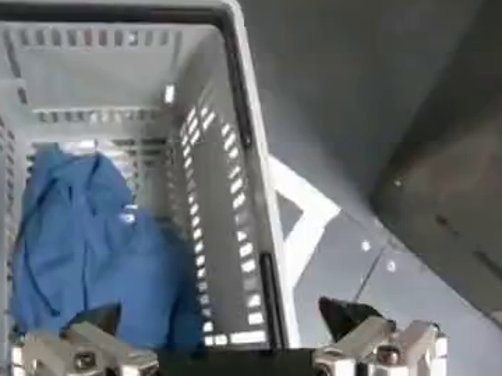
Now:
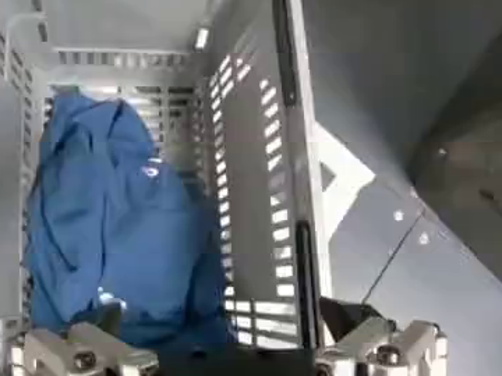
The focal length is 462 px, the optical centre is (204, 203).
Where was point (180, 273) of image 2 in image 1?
[160, 312]
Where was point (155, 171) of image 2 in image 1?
[132, 217]
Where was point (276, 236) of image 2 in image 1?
[244, 268]
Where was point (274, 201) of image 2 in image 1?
[240, 236]
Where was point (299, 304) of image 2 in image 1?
[268, 331]
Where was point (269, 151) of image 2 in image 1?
[233, 190]
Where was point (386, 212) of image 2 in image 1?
[354, 243]
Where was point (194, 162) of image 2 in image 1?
[169, 207]
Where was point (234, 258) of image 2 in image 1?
[210, 294]
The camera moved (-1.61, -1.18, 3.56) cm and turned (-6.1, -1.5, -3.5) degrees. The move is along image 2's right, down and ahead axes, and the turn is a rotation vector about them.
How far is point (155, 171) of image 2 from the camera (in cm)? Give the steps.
In image 1: (132, 217)
Lens distortion: small
Corrected for the turn = (132, 217) rotated by (6.1, 1.5, 3.5) degrees = (145, 164)
Shift in x = 145 - 155 = -10 px
Pixels from centre = 145 - 204 = -59 px
Depth = (focal length * move right - pixels from centre * move ahead) / shift = (462 * (-1.61) - (-59) * 3.56) / (-10) = (-743.82 - (-210.04)) / (-10) = -533.78 / (-10) = 53.4 cm
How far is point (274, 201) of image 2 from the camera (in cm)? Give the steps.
In image 1: (240, 236)
Lens distortion: small
Corrected for the turn = (240, 236) rotated by (6.1, 1.5, 3.5) degrees = (252, 189)
Shift in x = 252 - 274 = -22 px
Pixels from centre = 252 - 204 = 48 px
Depth = (focal length * move right - pixels from centre * move ahead) / shift = (462 * (-1.61) - 48 * 3.56) / (-22) = (-743.82 - 170.88) / (-22) = -914.7 / (-22) = 41.6 cm
